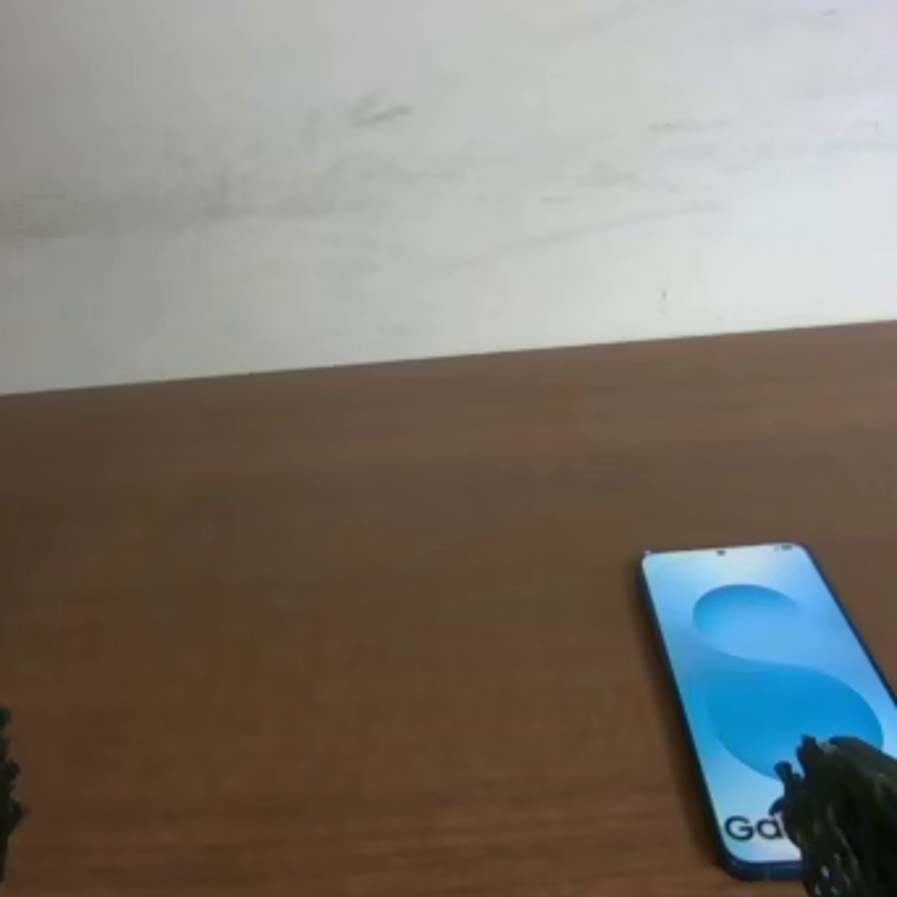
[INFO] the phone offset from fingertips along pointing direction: 0.18 meters
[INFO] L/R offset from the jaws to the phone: Right 0.13 meters
